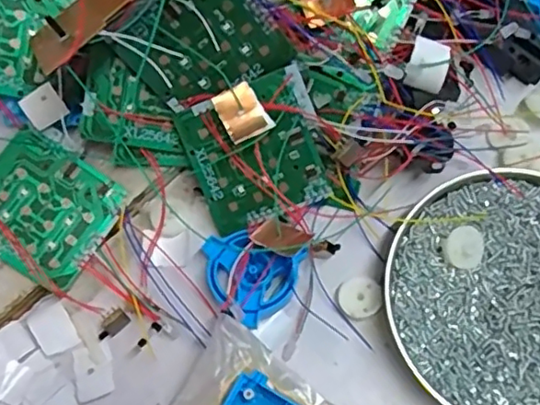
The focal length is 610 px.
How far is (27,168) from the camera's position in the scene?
33.7 cm

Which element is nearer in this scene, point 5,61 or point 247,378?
point 247,378

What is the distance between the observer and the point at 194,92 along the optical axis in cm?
33.2

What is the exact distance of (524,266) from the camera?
326mm

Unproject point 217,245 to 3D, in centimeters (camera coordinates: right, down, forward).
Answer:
(-2.9, 2.4, 33.6)

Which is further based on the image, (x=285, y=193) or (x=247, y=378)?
(x=285, y=193)

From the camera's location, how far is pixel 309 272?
33.5 cm

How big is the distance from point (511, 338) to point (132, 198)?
0.22m

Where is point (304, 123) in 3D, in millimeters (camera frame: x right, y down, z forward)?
(19, -42, 322)

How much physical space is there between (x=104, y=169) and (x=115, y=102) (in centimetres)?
4.1

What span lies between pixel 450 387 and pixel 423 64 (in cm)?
16.8

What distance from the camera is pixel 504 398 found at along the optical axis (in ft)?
0.98

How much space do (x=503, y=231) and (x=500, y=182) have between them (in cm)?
2.7

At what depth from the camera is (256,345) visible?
0.983 feet

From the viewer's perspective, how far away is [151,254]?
34.1cm

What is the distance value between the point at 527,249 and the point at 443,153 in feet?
0.23

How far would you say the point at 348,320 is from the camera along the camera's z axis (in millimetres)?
330

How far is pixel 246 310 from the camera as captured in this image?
31.6 cm

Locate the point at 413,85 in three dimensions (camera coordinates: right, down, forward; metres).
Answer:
(0.078, -0.064, 0.329)

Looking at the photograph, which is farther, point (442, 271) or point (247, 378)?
point (442, 271)

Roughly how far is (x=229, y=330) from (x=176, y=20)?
158 mm
